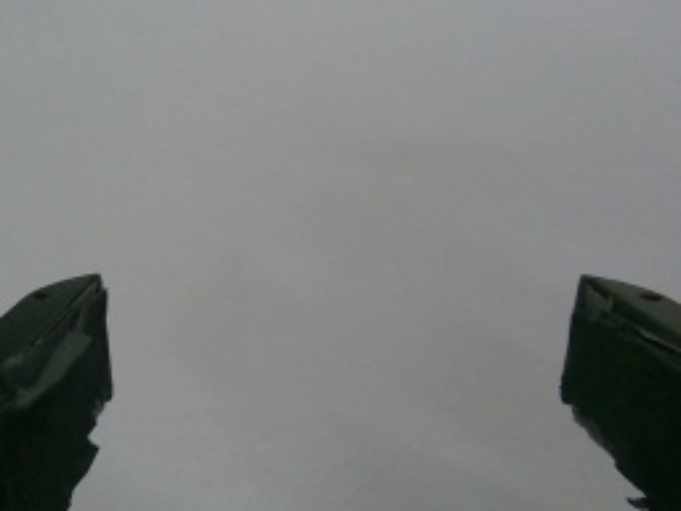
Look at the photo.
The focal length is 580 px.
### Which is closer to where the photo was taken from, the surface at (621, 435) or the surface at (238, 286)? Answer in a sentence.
Depth-wise, of the surface at (621, 435) and the surface at (238, 286), the nearer is the surface at (621, 435).

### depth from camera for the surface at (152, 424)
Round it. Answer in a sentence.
Seen from the camera, the surface at (152, 424) lies at a depth of 0.18 m.

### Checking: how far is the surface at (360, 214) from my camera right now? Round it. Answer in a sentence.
The surface at (360, 214) has a depth from the camera of 0.21 m.

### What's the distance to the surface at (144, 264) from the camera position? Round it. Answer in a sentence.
The surface at (144, 264) sits 0.21 m from the camera.

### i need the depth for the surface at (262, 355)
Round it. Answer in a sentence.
As far as I can tell, the surface at (262, 355) is 0.19 m from the camera.

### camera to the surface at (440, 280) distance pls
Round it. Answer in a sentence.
The image puts the surface at (440, 280) at a depth of 0.19 m.

